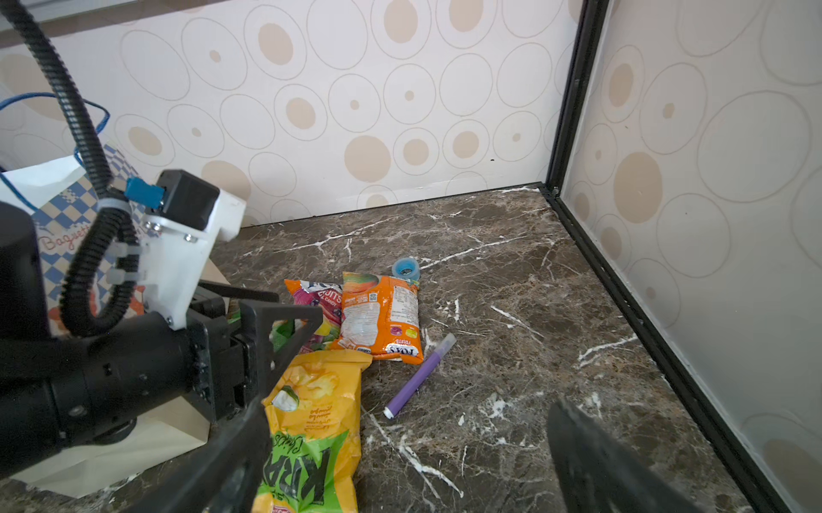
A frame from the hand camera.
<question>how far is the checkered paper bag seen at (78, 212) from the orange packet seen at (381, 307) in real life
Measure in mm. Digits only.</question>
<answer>335</answer>
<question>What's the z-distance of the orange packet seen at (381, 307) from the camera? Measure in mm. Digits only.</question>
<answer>426</answer>
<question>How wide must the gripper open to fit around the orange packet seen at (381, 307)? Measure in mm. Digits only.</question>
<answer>112</answer>
